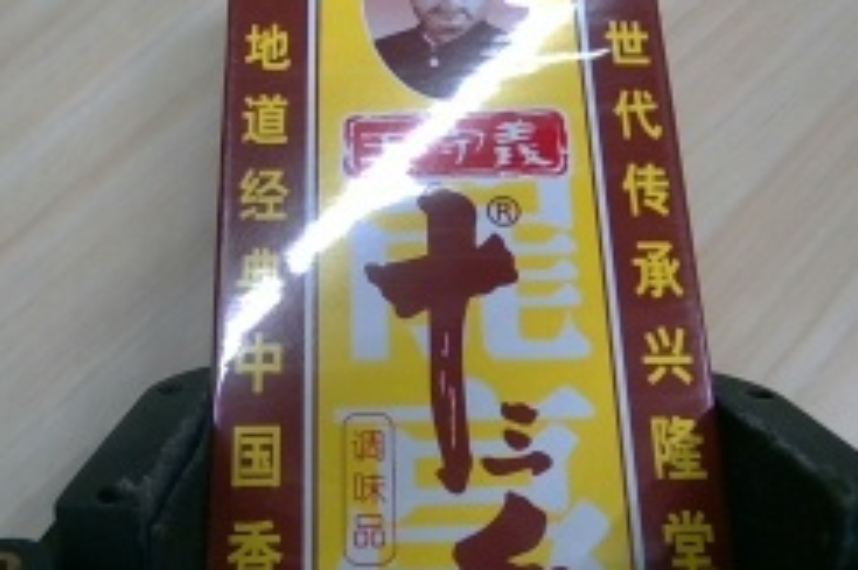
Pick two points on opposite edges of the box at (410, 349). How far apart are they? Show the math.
Real size ≈ 5.5 cm
Endpoints: (218, 349), (705, 349)
Apparent size = 705 - 218 = 487 px
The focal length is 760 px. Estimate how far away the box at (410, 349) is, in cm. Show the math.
Distance from the camera = focal length * real size / apparent size = 760 * 5.5 / 487 = 8.6 cm
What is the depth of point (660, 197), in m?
0.09
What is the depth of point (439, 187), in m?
0.09
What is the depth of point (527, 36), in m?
0.10
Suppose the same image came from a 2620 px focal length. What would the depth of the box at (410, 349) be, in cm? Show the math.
Distance from the camera = focal length * real size / apparent size = 2620 * 5.5 / 487 = 29.6 cm
